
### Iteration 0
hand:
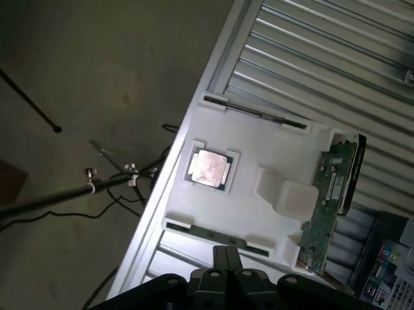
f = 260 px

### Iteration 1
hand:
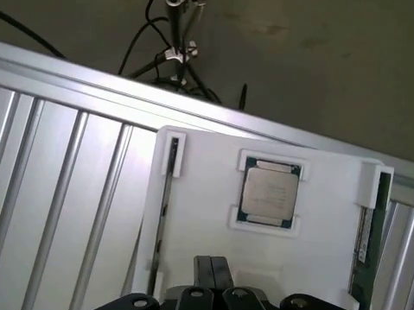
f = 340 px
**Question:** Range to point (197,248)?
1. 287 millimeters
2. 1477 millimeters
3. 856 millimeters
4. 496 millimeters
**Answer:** 1. 287 millimeters

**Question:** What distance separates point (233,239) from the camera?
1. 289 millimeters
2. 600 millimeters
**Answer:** 1. 289 millimeters

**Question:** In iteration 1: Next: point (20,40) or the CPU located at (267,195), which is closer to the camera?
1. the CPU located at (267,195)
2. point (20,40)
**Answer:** 1. the CPU located at (267,195)

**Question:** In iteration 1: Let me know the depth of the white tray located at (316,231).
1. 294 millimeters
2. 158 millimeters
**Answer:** 1. 294 millimeters

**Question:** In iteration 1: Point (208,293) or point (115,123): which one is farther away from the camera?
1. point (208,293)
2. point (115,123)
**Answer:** 2. point (115,123)

